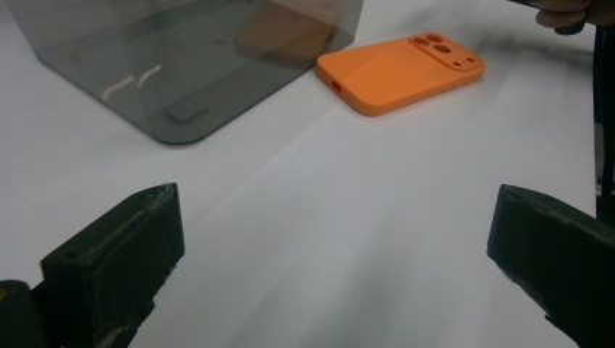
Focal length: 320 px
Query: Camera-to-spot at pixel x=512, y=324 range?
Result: 5.7 inches
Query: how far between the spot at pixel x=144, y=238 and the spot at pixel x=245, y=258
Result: 3.4 inches
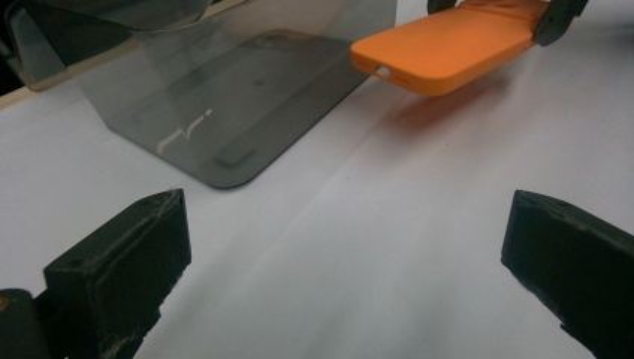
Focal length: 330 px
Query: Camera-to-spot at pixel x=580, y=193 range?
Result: 7.2 inches
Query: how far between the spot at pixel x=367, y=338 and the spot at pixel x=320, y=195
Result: 3.4 inches
